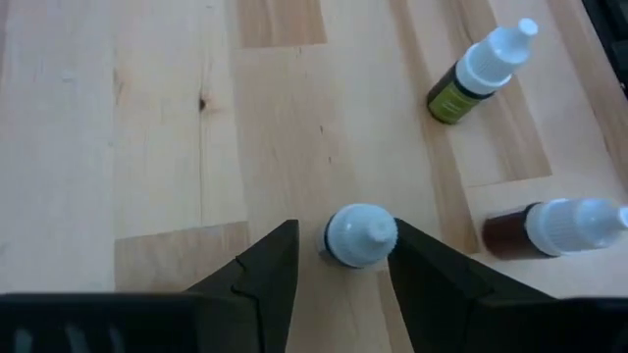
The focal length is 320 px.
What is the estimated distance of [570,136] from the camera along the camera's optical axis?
0.143m

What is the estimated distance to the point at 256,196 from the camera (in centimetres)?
12.0

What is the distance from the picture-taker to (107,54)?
13.0 centimetres

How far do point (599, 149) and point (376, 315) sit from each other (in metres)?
0.128

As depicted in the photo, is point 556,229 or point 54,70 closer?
point 556,229

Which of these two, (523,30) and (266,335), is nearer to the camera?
(266,335)

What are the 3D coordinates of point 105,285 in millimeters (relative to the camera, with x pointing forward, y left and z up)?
(106, 71, -36)

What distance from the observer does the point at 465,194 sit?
0.130 metres

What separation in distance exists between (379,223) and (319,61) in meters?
0.086

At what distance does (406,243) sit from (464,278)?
0.86 inches

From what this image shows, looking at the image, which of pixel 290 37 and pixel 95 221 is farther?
pixel 290 37

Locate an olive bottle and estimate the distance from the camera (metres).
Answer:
(479, 74), 0.108 metres

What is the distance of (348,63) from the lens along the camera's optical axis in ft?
0.464

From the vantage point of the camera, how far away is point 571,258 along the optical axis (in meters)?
0.127

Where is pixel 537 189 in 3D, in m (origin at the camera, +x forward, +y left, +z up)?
(0.134, -0.094, -0.004)

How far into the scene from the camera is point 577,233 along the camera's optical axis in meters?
0.089

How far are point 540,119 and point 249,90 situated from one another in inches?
5.17

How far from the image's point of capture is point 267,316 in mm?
66
